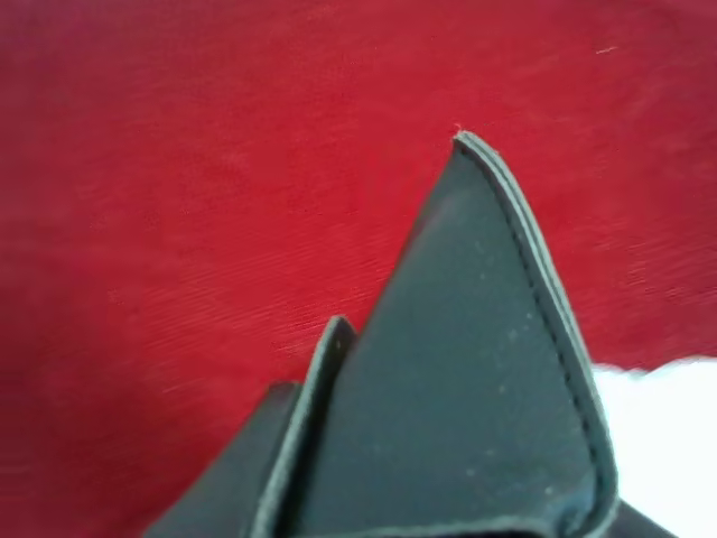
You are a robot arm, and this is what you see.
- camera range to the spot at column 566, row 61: 40 centimetres.
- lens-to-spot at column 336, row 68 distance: 39 centimetres.
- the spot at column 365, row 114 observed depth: 38 centimetres.
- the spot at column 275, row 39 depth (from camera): 39 centimetres.
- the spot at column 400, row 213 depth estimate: 37 centimetres.
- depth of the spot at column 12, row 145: 37 centimetres.
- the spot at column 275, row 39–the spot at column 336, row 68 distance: 4 centimetres.
